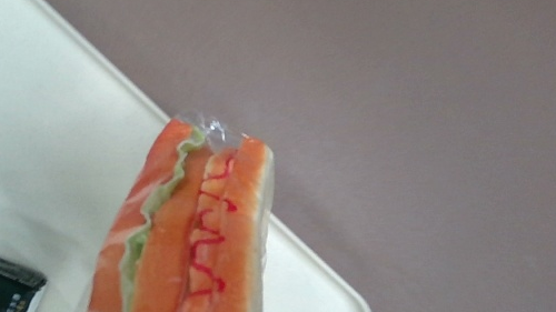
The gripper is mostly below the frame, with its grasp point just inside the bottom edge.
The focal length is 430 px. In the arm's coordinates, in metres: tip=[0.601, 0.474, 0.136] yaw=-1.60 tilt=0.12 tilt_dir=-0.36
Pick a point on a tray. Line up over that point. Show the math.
Tray: at (5, 139)
Spot straight below the gripper: (189, 308)
Offset right in the picture: about -0.128 m
Offset up in the picture: about 0.069 m
Picture right, in the arm's axes = (cos(yaw), sin(yaw)) = (cos(-1.60), sin(-1.60)) = (-0.029, -1.000)
Picture up, in the arm's axes = (-sin(yaw), cos(yaw)) = (1.000, -0.029)
Move = offset right * picture right + offset up * picture up = -0.128 * (-0.029, -1.000) + 0.069 * (1.000, -0.029) = (0.073, 0.126) m
New position = tip + move = (0.601, 0.474) + (0.073, 0.126) = (0.674, 0.600) m
Distance to move = sqrt(0.073^2 + 0.126^2) = 0.146 m
Lined up before the move (within 0.02 m)? 0.146 >= 0.02, so no
